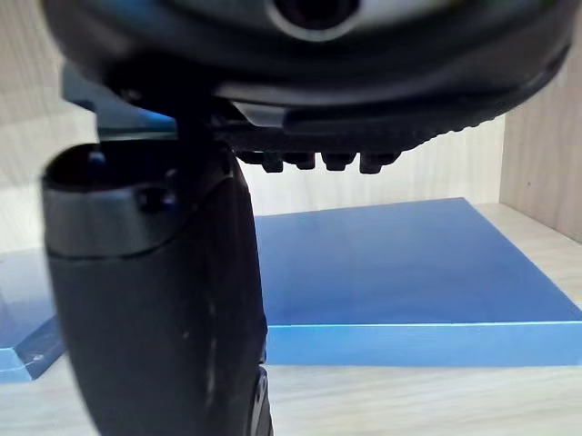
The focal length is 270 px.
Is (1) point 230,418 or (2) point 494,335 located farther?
(2) point 494,335

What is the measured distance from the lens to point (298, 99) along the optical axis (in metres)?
0.050

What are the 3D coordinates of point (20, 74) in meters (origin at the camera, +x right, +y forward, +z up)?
(-0.350, 0.331, 0.191)

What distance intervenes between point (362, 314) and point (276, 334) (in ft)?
0.196

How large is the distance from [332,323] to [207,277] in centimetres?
15.0

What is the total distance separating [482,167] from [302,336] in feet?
1.111

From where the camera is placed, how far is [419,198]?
0.371 metres

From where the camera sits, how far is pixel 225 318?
54 mm

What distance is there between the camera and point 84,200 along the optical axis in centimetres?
3.6

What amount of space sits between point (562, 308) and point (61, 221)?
0.247 metres

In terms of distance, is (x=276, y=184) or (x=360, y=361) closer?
(x=360, y=361)

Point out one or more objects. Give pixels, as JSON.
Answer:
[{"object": "blue folder", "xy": [400, 264]}]

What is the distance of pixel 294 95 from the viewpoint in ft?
0.163

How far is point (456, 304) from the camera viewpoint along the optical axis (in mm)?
183

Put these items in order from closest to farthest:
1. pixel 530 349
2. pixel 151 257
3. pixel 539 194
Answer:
pixel 151 257 < pixel 530 349 < pixel 539 194

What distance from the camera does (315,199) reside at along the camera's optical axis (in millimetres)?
368

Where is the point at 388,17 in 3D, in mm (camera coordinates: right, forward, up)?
(14, 39, 30)

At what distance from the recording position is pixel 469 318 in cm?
17.2
